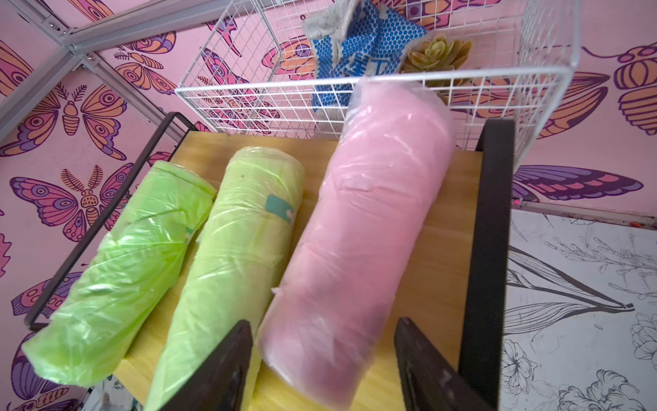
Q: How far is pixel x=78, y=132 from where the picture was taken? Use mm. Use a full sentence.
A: Pixel x=78, y=132 sits 531 mm from the camera.
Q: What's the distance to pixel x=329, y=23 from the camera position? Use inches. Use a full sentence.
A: Relative to the camera, pixel x=329, y=23 sits at a depth of 9.1 in.
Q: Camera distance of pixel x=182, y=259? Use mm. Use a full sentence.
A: In this image, the depth of pixel x=182, y=259 is roughly 172 mm.
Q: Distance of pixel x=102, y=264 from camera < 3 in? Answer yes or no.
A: no
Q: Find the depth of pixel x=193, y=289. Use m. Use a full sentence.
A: Pixel x=193, y=289 sits 0.108 m from the camera.
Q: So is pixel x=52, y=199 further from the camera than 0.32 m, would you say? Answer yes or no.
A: yes
